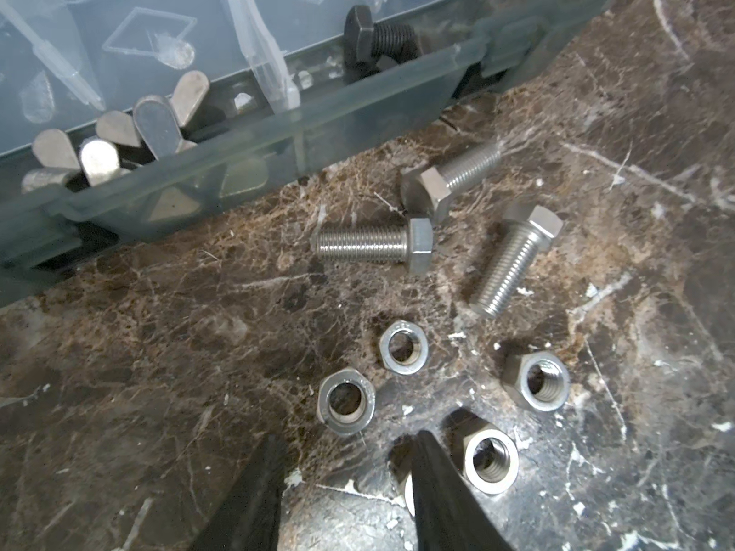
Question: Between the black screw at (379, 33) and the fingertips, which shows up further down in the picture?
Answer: The fingertips.

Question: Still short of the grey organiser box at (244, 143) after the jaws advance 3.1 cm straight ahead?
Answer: Yes.

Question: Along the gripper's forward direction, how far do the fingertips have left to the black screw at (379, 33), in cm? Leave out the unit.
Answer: 12.1

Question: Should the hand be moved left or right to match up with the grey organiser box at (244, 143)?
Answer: left

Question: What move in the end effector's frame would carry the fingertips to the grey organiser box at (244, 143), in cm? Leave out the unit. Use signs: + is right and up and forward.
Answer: (-3.5, 7.8, 4.9)

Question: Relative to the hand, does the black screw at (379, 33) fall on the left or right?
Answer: right

